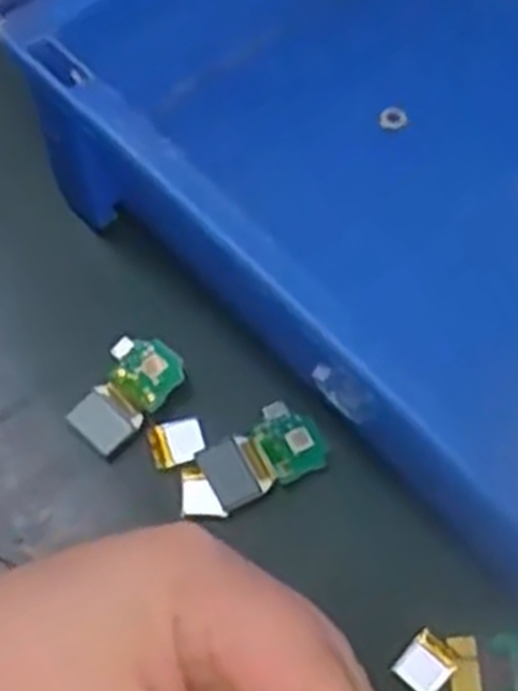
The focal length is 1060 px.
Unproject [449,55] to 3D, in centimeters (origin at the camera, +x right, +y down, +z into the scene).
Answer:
(7.0, -10.6, 40.2)

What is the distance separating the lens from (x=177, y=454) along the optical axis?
330mm

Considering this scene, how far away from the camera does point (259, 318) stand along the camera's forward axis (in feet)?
1.12

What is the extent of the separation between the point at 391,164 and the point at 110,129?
0.10 meters

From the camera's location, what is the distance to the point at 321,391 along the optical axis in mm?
340

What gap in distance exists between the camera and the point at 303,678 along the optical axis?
215 millimetres

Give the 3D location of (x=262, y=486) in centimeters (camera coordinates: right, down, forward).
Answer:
(0.1, 4.4, 32.2)

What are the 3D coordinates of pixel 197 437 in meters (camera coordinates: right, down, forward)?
(-0.020, 0.029, 0.334)

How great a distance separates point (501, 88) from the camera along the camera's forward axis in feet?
1.29

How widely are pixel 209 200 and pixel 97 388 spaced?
3.13 inches

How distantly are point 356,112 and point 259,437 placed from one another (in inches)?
4.97

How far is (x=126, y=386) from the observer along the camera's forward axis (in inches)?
13.35

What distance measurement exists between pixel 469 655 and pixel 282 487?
0.246ft

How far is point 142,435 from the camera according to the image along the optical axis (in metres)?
0.33

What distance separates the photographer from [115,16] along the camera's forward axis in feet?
1.11

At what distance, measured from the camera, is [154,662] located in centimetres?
22.1
